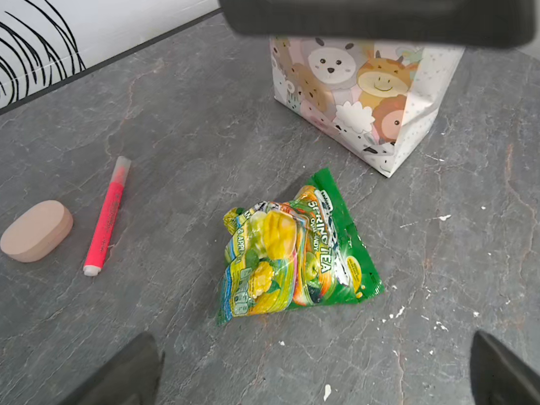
### With pixel x growing to the right, is the x of the green-yellow snack packet at <296, 252> minus the x of the pink oval bar positive or negative?
positive

### Which side of the gripper, right or left, faces away from the pink oval bar in the camera image?
right

